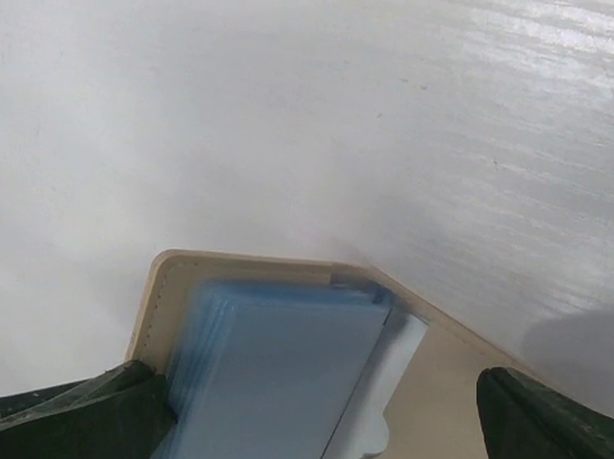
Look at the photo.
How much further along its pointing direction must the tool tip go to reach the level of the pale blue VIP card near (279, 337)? Approx. 13 mm.
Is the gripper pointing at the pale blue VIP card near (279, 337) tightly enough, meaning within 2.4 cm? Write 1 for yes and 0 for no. 1
